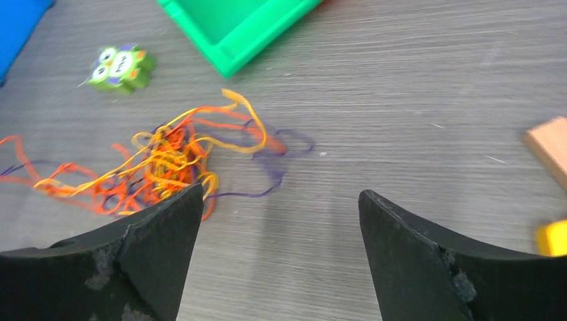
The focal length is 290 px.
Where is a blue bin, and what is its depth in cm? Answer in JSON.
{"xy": [17, 15], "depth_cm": 39.2}
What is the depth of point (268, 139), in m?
0.27
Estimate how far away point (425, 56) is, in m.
0.26
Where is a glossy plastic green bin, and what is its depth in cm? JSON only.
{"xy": [227, 37], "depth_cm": 25.9}
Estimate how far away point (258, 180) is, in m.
0.26
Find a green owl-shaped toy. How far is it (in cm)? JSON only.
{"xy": [124, 65], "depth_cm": 31.8}
